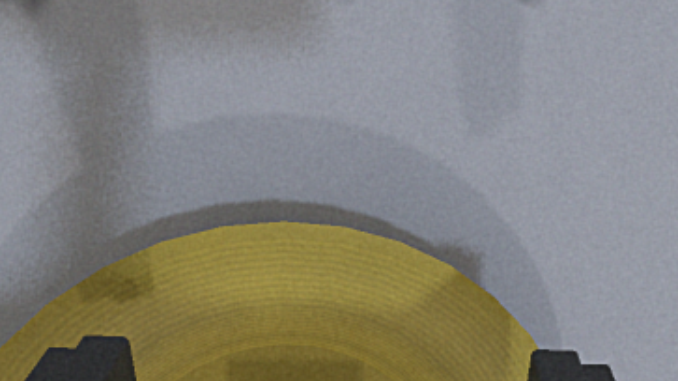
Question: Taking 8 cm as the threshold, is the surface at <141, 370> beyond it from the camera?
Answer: yes

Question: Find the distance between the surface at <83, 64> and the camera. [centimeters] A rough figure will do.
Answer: Its depth is about 14 cm.

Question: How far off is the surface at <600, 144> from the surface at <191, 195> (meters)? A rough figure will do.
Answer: Best guess: 0.10 m.

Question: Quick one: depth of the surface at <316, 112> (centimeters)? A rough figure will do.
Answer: Maybe 15 cm.

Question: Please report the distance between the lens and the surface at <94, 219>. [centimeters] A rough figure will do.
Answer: Looks like 15 cm.

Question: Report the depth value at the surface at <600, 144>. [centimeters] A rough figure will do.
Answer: Roughly 15 cm from the viewpoint.

